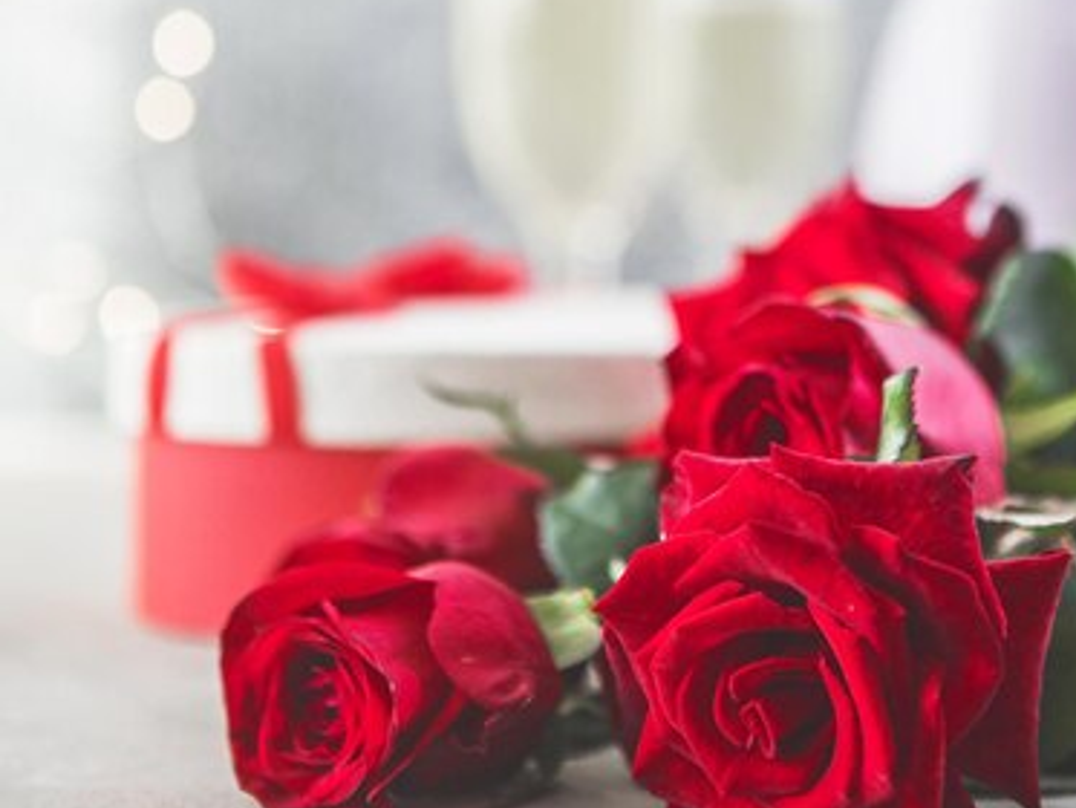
- how far the champagne flute @ (566, 27) from the red rose @ (826, 656)
- 55.3 centimetres.
- Depth ordering question: the champagne flute @ (566, 27) in front of the spot at (956, 665) relative to the camera? Return a boolean.
- False
- Depth to the red rose @ (826, 656), please.
- 57.5 centimetres.
